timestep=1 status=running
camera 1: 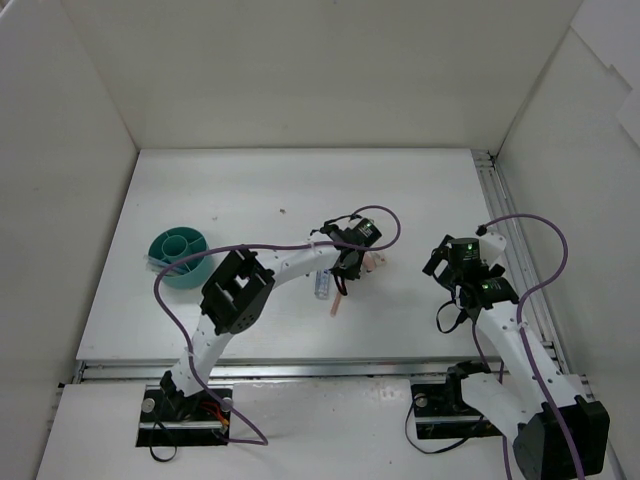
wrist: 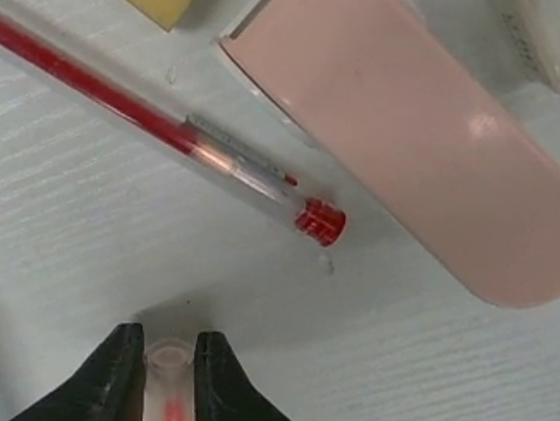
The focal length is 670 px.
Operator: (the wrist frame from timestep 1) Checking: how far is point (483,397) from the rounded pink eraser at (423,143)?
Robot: approx. 84 mm
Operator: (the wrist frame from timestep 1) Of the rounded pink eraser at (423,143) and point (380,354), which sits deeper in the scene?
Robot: point (380,354)
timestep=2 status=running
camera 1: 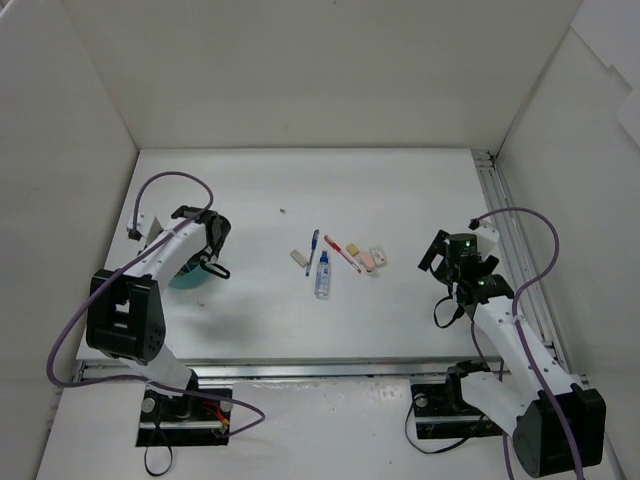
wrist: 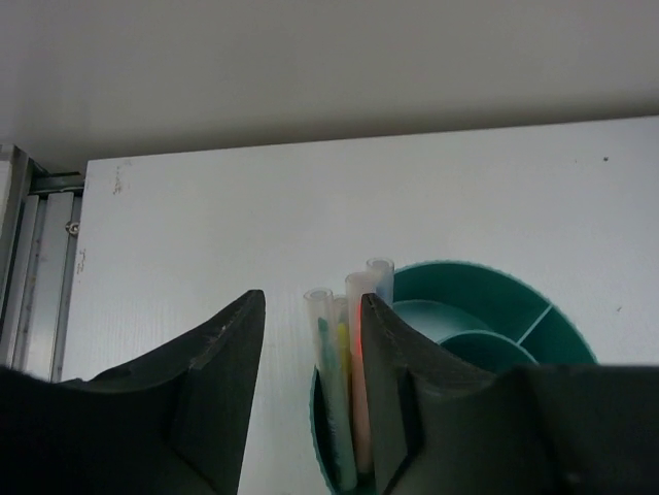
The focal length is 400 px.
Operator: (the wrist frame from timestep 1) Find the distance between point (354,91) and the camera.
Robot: approx. 102 mm
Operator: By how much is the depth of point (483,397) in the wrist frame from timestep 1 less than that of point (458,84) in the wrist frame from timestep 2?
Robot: 181 mm
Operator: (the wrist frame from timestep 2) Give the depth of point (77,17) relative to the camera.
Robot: approx. 246 mm
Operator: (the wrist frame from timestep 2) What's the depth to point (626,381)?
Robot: approx. 33 mm
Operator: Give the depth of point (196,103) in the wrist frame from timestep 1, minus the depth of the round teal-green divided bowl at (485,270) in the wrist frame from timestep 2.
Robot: -90 mm
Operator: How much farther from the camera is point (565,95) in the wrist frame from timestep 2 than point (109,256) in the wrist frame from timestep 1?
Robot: 233 mm
